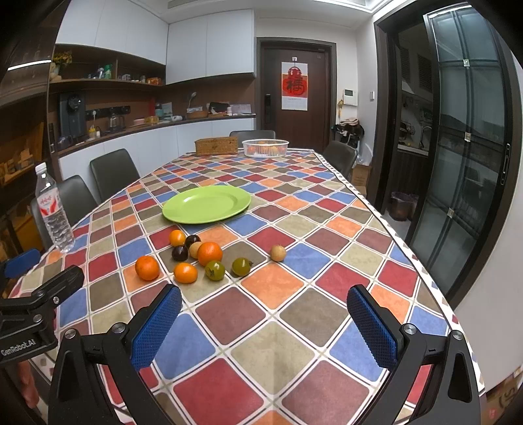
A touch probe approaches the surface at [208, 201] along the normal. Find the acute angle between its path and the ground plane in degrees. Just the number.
88
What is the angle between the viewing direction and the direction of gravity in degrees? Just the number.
63
